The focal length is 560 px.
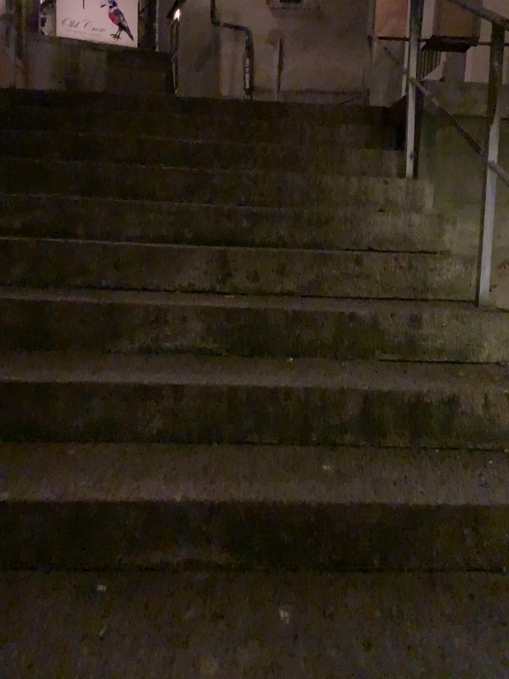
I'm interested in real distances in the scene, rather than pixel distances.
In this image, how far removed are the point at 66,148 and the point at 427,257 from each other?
1.86 meters

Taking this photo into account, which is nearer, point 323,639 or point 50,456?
point 323,639

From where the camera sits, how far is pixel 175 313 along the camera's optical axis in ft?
5.72

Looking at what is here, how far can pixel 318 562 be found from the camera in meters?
1.21

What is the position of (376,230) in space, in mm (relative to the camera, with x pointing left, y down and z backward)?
(-516, -424, -2357)

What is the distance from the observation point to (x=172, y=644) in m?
0.99

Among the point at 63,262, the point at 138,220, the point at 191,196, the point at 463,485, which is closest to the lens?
the point at 463,485

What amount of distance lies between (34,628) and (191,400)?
2.02ft

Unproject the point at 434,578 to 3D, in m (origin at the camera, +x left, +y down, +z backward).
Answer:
(-0.39, 0.53, -1.21)

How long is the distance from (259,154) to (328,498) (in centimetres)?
216

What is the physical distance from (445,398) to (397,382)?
134 mm

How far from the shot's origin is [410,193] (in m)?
2.69

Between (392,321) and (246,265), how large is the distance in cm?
59

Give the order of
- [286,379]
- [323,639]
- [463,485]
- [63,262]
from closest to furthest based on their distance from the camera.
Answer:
[323,639]
[463,485]
[286,379]
[63,262]

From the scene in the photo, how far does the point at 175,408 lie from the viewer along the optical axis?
146 cm

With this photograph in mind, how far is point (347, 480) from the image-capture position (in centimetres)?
132

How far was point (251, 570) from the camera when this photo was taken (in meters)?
1.20

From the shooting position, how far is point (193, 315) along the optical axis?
1.75m

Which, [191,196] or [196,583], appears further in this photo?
[191,196]

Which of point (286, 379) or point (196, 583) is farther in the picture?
point (286, 379)

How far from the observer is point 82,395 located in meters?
1.45

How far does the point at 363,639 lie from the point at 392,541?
237 mm

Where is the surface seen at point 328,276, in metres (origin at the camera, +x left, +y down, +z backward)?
(-0.28, -0.21, -2.06)
